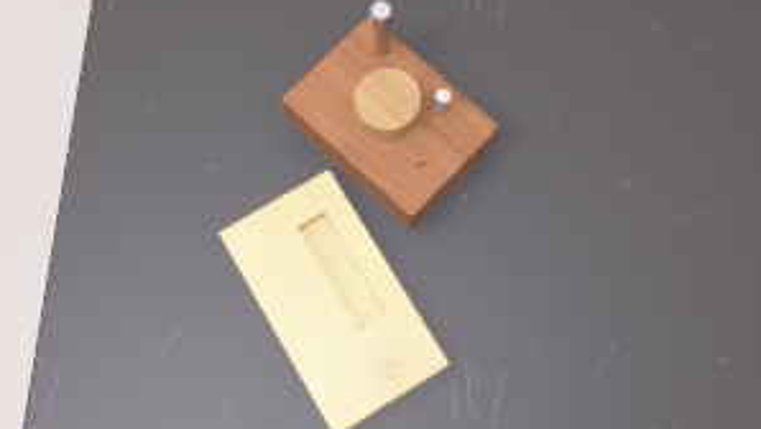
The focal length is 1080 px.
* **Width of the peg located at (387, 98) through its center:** 1.5 inches
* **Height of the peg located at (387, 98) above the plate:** 0.9 inches
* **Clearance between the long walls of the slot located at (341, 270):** 0.7 inches
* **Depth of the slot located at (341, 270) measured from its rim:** 0.4 inches
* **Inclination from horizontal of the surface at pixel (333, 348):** 0 deg
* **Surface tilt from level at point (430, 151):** 2 deg
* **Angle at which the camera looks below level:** 75 deg
